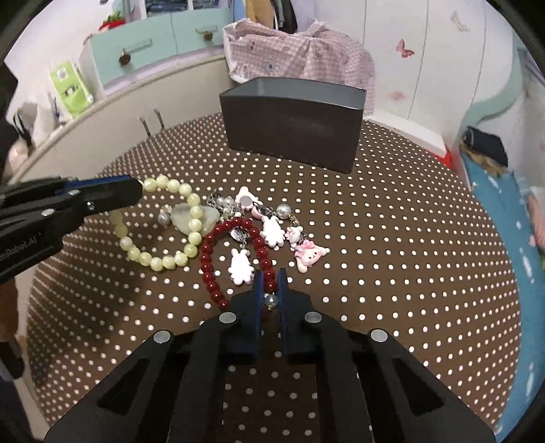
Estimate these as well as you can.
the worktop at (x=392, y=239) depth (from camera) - 14.5 cm
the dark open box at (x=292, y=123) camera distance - 17.8 cm
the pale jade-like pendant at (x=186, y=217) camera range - 15.8 cm
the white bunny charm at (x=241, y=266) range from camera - 13.3 cm
